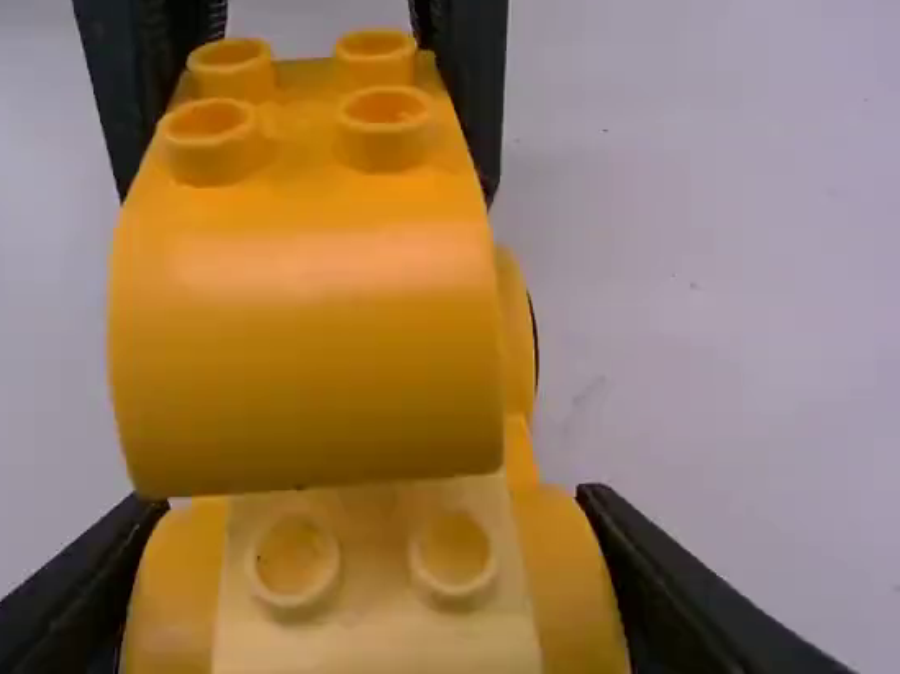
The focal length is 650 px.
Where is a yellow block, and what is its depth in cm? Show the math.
Location: (304, 292)
Edges: (110, 275), (493, 247)
Apparent size = sqrt((493 - 110)^2 + (275 - 247)^2) = 384 px
Actual size ≈ 3.1 cm
Depth = focal length * actual size / apparent size = 650 * 3.1 / 384 = 5.2 cm
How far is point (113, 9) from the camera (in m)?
0.068
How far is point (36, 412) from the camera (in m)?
0.131
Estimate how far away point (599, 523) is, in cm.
8.1
